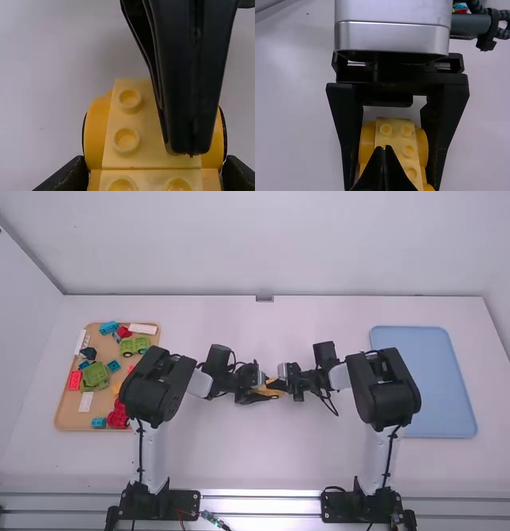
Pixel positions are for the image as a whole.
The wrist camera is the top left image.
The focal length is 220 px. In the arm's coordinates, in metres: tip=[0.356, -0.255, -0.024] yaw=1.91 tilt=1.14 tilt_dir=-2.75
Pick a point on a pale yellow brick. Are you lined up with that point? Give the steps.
Pale yellow brick: pixel (138, 144)
Going straight down, the gripper lands at: (152, 168)
Error right in the picture ≈ -0.001 m
Error up in the picture ≈ -0.002 m
Picture right, in the arm's axes = (cos(yaw), sin(yaw)) = (cos(1.91), sin(1.91)) = (-0.333, 0.943)
Picture up, in the arm's axes = (-sin(yaw), cos(yaw)) = (-0.943, -0.333)
Move = error right * picture right + error up * picture up = -0.001 * (-0.333, 0.943) + (-0.002) * (-0.943, -0.333) = (0.002, 0.000) m
Goal = tip + move = (0.356, -0.255) + (0.002, 0.000) = (0.358, -0.255) m
Length of the move = sqrt(0.002^2 + 0.000^2) = 0.002 m
Lined up (within 0.02 m)? 0.002 < 0.02, so yes
